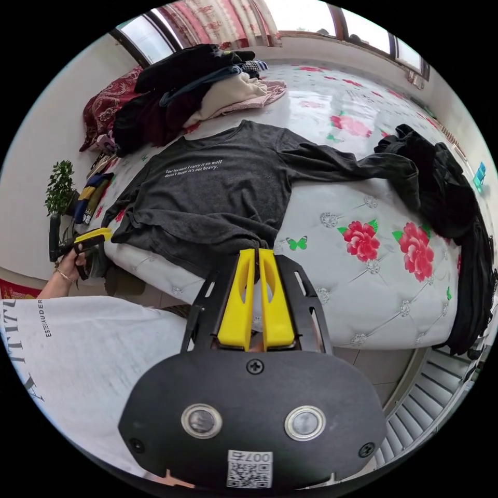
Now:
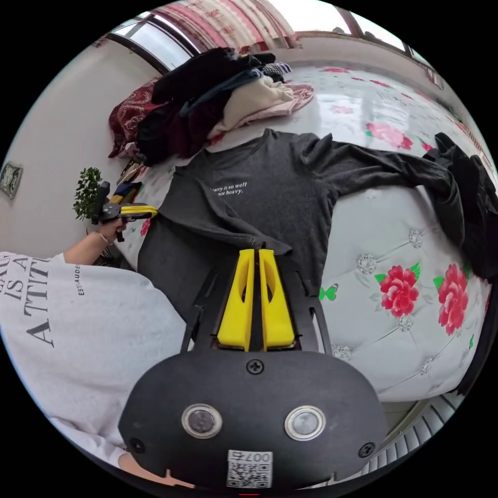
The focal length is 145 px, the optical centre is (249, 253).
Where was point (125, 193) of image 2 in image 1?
[97, 184]
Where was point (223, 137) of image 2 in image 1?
[199, 126]
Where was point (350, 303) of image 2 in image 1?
[320, 250]
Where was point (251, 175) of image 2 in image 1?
[227, 156]
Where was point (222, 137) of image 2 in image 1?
[198, 126]
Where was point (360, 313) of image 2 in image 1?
[329, 258]
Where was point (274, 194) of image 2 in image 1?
[248, 170]
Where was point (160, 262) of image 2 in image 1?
[139, 241]
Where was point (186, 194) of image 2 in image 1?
[164, 176]
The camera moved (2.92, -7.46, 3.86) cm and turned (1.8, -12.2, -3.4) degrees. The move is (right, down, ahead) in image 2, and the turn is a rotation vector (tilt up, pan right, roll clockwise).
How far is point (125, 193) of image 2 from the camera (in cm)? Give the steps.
Same point in image 1: (97, 184)
Lens distortion: too large to triangulate
Estimated depth ≈ 74.3 cm
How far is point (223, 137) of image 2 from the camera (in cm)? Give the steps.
Same point in image 1: (199, 126)
Lens distortion: too large to triangulate
Estimated depth ≈ 53.1 cm
